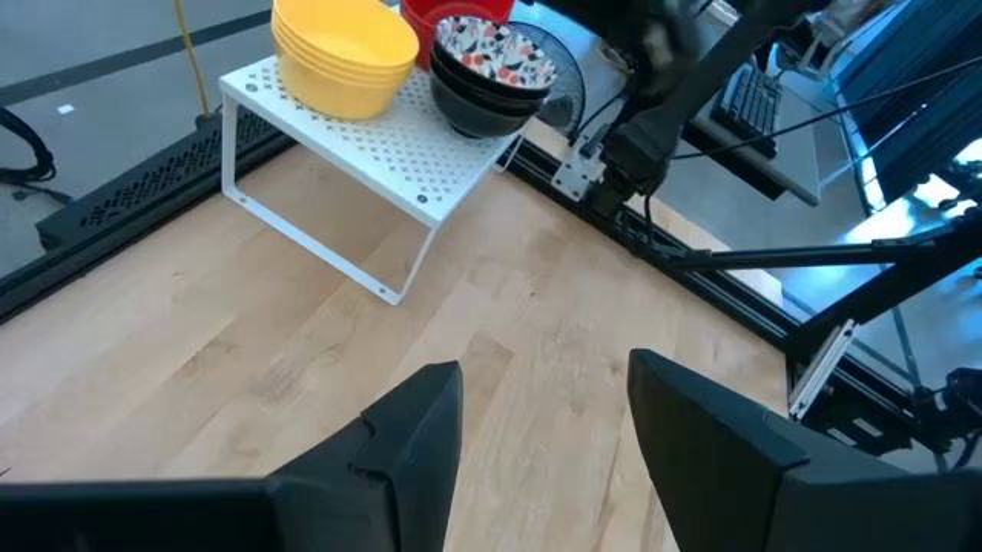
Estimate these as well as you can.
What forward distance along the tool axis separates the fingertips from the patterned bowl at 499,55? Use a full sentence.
Depth-wise, along the approach, the patterned bowl at 499,55 lies in front of the fingers by 15.9 inches.

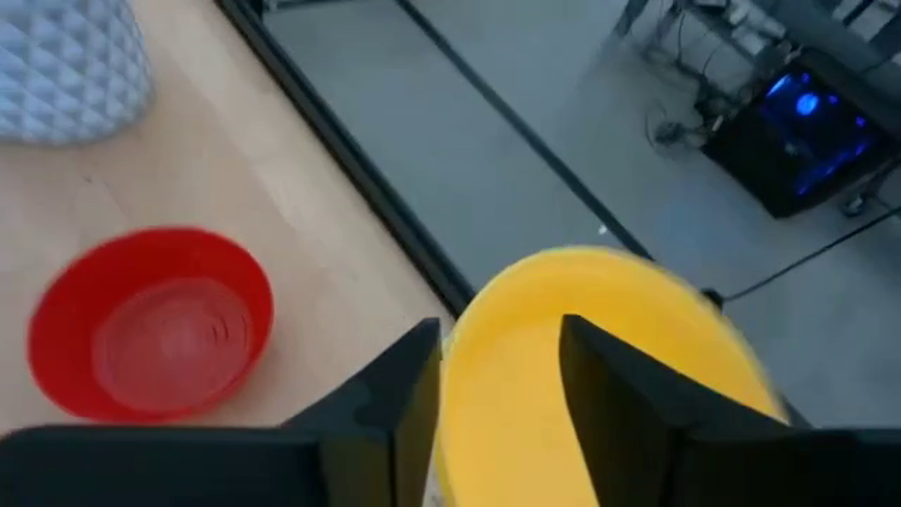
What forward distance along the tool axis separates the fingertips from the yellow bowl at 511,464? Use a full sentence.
Depth-wise, along the approach, the yellow bowl at 511,464 lies in front of the fingers by 1.5 inches.

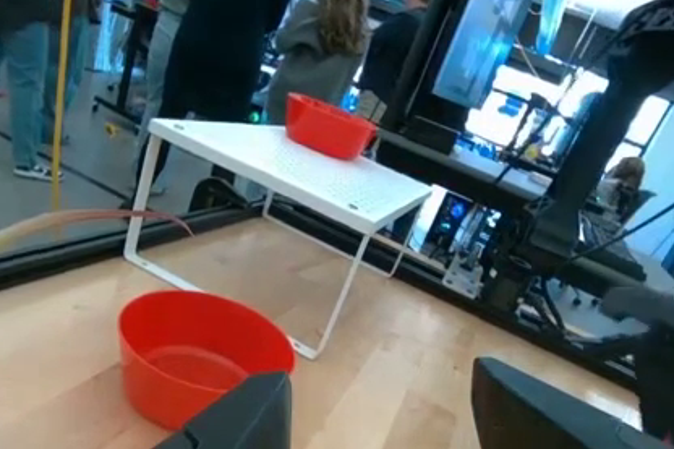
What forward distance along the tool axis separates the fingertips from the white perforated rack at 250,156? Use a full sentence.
Depth-wise, along the approach, the white perforated rack at 250,156 lies in front of the fingers by 14.6 inches.

